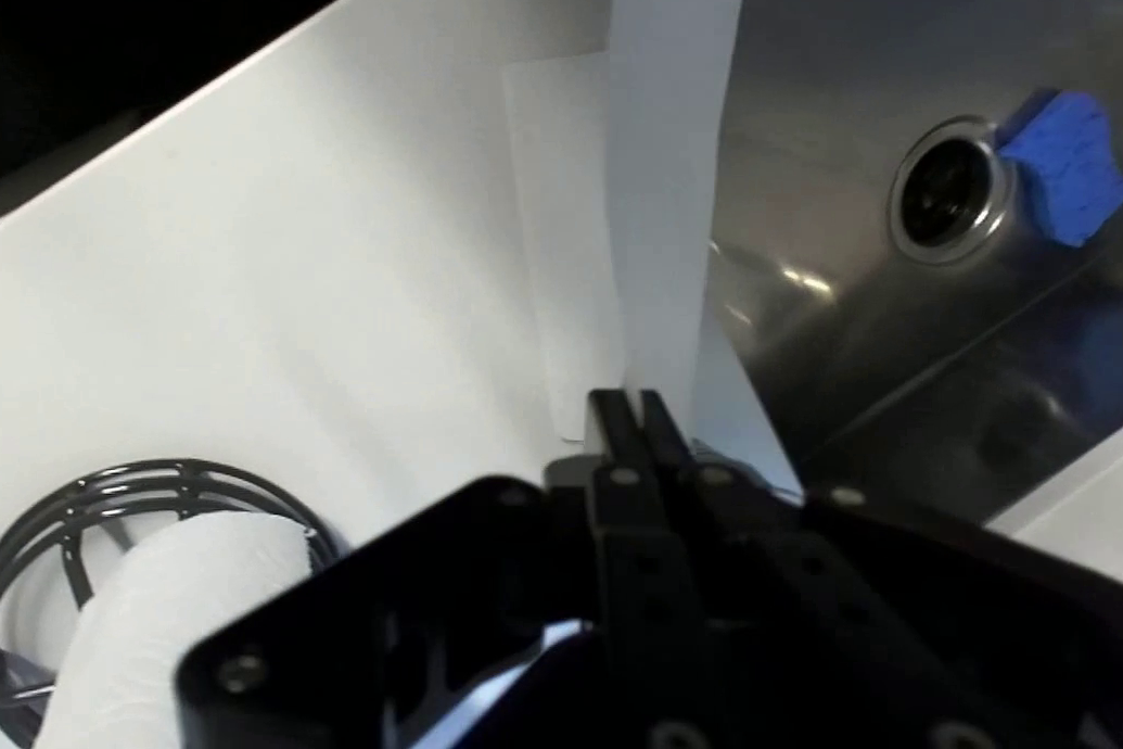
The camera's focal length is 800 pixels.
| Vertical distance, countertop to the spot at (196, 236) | 0.000 metres |
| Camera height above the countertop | 0.348 metres |
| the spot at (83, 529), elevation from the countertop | 0.018 metres |
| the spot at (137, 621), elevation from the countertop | 0.091 metres |
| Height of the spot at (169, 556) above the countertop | 0.056 metres |
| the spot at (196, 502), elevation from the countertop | 0.017 metres |
